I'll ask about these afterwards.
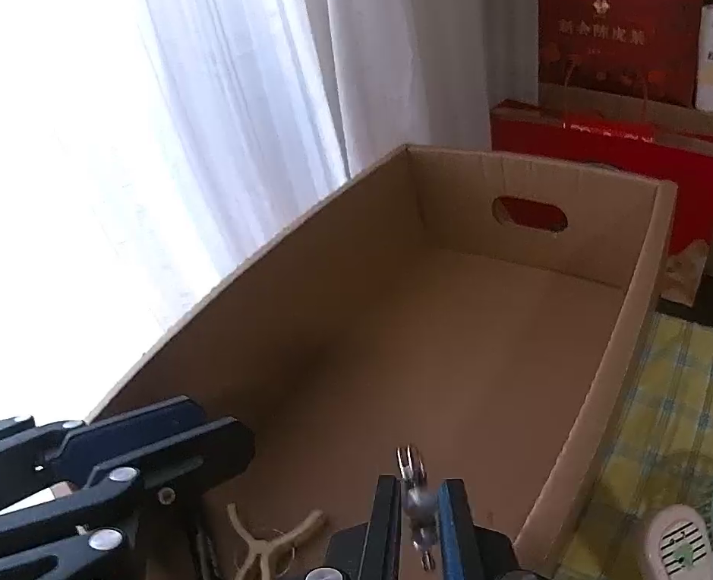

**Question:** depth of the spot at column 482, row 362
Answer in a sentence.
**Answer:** The distance from the camera to the spot at column 482, row 362 is 32.9 centimeters.

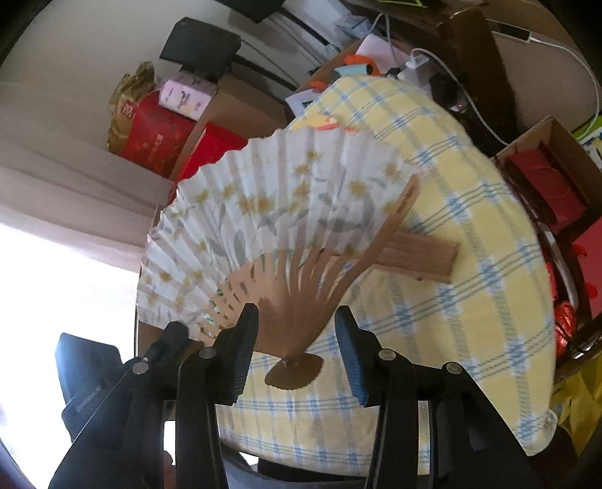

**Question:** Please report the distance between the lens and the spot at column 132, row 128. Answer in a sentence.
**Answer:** Seen from the camera, the spot at column 132, row 128 lies at a depth of 52.6 centimeters.

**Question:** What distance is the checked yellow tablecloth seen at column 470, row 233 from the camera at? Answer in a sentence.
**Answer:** By my estimate, the checked yellow tablecloth seen at column 470, row 233 is 10.6 centimeters from the camera.

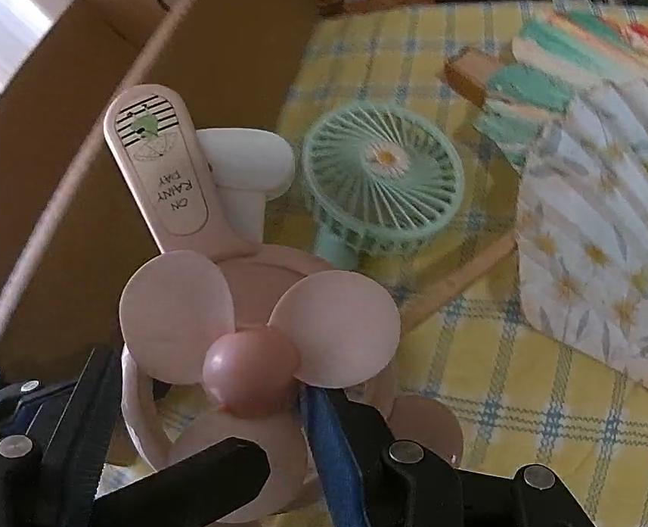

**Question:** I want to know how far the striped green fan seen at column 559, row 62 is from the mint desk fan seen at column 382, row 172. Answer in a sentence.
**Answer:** The distance of the striped green fan seen at column 559, row 62 from the mint desk fan seen at column 382, row 172 is about 13.6 centimeters.

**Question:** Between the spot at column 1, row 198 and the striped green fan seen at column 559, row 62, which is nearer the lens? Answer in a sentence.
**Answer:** Comparing how far the striped green fan seen at column 559, row 62 and the spot at column 1, row 198 are from the camera, the nearer is the striped green fan seen at column 559, row 62.

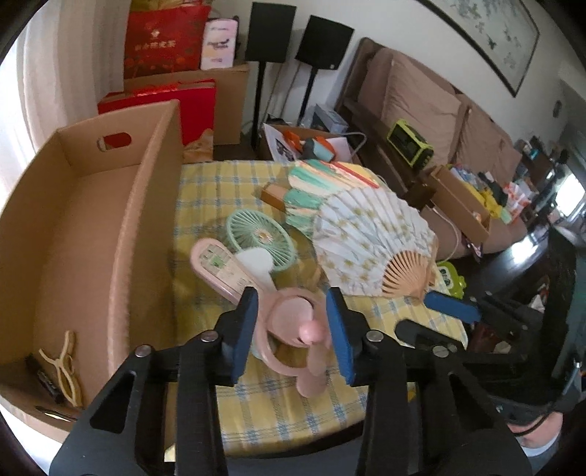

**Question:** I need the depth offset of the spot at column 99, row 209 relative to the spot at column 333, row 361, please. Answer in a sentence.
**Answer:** Compared with the spot at column 333, row 361, the spot at column 99, row 209 is farther from the lens by 3.6 centimeters.

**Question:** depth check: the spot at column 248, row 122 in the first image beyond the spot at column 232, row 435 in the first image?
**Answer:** yes

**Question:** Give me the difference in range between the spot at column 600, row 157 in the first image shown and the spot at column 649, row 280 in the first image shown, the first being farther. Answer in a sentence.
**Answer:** The spot at column 600, row 157 in the first image shown sits deeper in the scene than the spot at column 649, row 280 in the first image shown, by 30.9 centimeters.

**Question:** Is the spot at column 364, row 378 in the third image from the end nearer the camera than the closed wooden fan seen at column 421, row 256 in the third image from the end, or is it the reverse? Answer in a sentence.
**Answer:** Checking the spot at column 364, row 378 in the third image from the end against the closed wooden fan seen at column 421, row 256 in the third image from the end, the one with less depth is the spot at column 364, row 378 in the third image from the end.

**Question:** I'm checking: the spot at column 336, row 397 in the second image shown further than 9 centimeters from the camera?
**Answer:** yes

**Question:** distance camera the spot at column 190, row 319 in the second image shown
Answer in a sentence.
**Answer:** The depth of the spot at column 190, row 319 in the second image shown is 14.5 centimeters.

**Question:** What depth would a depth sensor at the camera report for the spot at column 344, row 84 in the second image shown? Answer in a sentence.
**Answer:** Measured from the camera, the spot at column 344, row 84 in the second image shown is 22.8 centimeters away.

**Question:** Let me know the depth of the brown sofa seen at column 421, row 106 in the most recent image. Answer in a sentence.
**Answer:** The estimated depth of the brown sofa seen at column 421, row 106 in the most recent image from the camera is 75.6 centimeters.

